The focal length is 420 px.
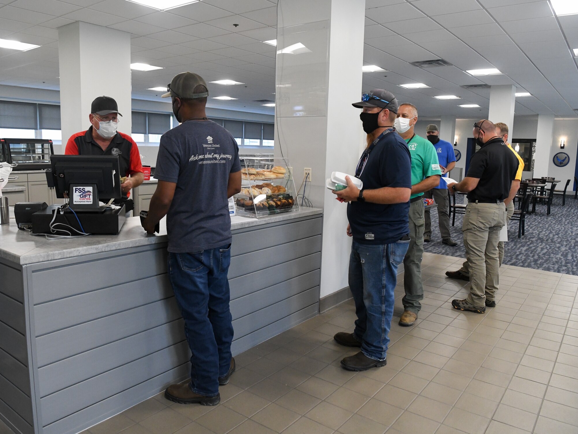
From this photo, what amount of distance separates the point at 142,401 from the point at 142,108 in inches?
540

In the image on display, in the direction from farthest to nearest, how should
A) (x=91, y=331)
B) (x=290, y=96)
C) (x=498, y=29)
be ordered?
(x=498, y=29)
(x=290, y=96)
(x=91, y=331)

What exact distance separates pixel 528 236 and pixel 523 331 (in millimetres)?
4792

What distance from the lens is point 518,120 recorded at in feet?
58.7

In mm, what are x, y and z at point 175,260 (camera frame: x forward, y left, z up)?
(2105, 567, -215)

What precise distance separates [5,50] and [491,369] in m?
8.38

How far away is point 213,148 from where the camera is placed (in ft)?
6.76

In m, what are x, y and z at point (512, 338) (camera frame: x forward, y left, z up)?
(3.16, -1.67, -0.91)

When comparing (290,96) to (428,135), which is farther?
(428,135)

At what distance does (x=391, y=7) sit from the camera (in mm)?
4606

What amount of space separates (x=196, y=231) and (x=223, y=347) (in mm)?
724

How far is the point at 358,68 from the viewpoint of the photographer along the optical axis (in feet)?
11.9

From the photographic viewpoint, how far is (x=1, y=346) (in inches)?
75.7

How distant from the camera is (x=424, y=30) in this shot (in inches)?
214

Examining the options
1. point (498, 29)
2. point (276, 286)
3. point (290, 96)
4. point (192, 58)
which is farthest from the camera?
point (192, 58)

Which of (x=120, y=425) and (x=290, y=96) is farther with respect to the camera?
(x=290, y=96)

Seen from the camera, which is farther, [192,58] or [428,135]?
[192,58]

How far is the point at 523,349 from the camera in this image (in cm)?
298

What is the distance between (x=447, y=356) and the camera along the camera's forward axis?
284cm

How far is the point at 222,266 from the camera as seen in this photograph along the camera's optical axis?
7.30ft

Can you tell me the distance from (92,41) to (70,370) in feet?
16.9

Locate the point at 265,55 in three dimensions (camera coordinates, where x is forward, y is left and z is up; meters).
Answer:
(7.27, 0.40, 2.77)

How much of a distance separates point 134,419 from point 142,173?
1.68 metres
